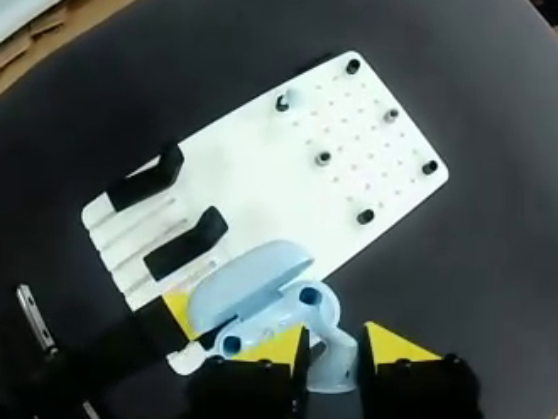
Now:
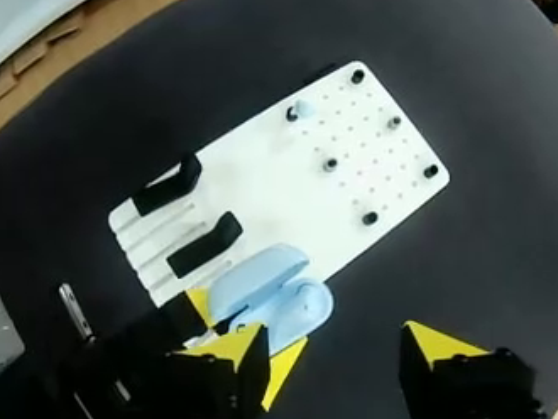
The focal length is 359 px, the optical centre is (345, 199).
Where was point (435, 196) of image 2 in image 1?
[434, 194]
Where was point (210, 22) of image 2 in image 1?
[198, 8]
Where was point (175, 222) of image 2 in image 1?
[153, 218]
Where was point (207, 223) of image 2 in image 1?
[188, 220]
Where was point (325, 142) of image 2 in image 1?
[318, 135]
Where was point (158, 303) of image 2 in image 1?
[133, 308]
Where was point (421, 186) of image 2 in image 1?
[420, 183]
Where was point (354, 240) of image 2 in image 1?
[349, 239]
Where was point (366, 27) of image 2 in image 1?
[360, 18]
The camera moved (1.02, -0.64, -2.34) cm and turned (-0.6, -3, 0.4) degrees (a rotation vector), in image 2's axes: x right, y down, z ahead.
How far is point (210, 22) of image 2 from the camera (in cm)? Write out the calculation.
In image 1: (198, 8)
Lens distortion: too large to triangulate
Estimated depth ≈ 34.1 cm
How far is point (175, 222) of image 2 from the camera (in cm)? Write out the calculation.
In image 1: (153, 218)
Lens distortion: too large to triangulate
Estimated depth ≈ 28.6 cm
